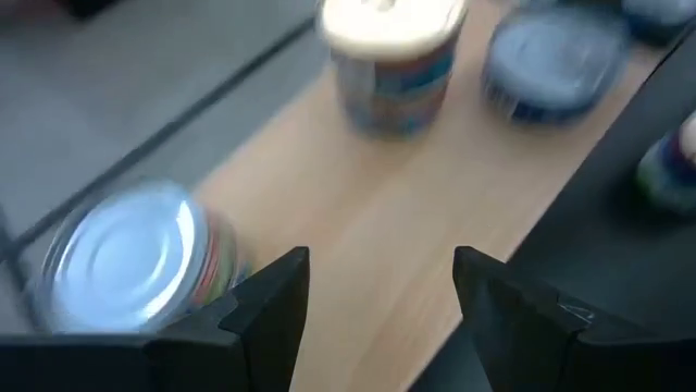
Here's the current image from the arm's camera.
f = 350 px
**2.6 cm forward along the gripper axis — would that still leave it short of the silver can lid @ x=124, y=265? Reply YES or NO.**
YES

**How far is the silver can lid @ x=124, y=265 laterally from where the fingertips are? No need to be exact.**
left 12 cm

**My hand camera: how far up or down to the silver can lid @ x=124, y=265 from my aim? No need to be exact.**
down 3 cm

